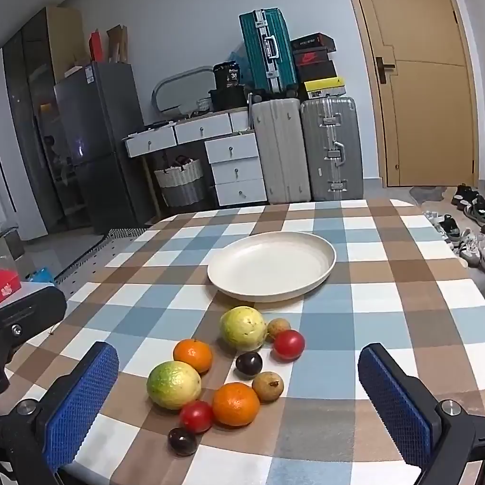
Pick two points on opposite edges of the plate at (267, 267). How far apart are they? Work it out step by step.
True size ≈ 20.7 cm
Opposite edges: (208, 277), (336, 256)
Apparent size = √((336 - 208)² + (277 - 256)²) = 130 px
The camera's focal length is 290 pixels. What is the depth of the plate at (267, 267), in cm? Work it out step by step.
Distance from the camera = focal length · true size / apparent size = 290 · 20.7 / 130 = 46.2 cm
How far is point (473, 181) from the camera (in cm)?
219.1
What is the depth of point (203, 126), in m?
2.12
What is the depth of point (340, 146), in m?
1.95
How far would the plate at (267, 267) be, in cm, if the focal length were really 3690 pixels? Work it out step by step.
Distance from the camera = focal length · true size / apparent size = 3690 · 20.7 / 130 = 587.6 cm
